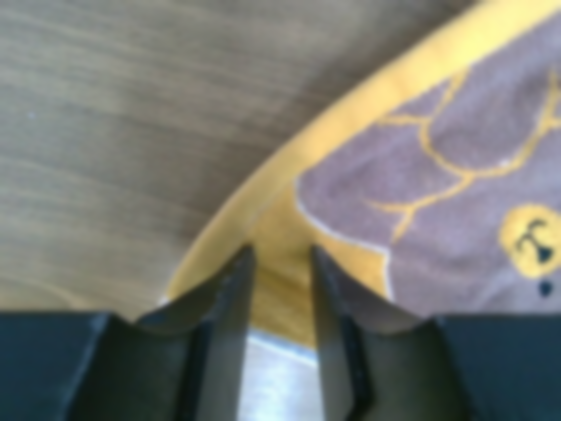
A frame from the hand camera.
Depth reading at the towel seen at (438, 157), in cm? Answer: 14.4 cm
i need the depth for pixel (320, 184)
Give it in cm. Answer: 14.4 cm
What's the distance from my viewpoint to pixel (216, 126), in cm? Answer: 13.3 cm
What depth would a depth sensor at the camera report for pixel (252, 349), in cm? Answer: 17.6 cm
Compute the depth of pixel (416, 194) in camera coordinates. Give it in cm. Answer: 15.0 cm
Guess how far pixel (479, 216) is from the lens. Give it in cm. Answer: 15.7 cm
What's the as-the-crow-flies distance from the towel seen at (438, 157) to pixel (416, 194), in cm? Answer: 1.8 cm
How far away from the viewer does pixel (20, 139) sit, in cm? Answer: 12.7 cm
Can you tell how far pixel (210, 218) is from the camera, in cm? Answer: 14.7 cm
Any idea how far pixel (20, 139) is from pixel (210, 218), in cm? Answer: 7.5 cm
